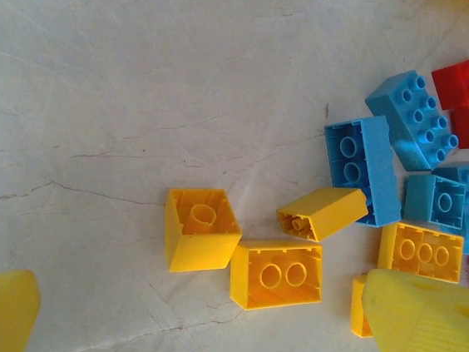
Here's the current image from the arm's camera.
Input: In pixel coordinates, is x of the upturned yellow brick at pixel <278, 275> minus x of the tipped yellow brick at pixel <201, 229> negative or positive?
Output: Positive
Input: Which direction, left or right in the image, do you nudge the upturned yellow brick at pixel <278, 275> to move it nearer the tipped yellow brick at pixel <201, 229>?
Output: Left
